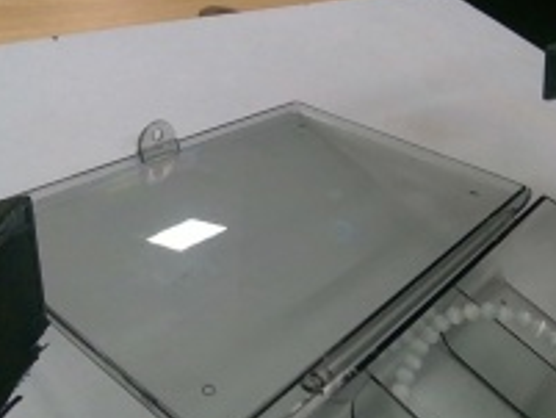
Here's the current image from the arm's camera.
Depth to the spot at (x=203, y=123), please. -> 28.5 cm.
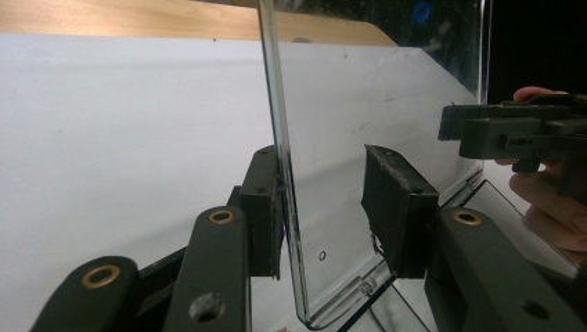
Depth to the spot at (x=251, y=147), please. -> 19.6 cm.
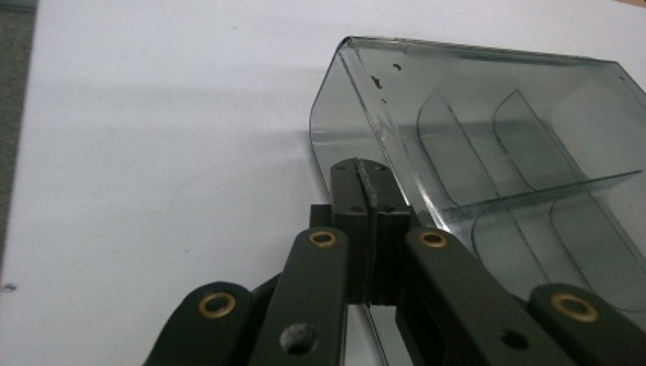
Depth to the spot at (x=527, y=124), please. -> 20.7 cm.
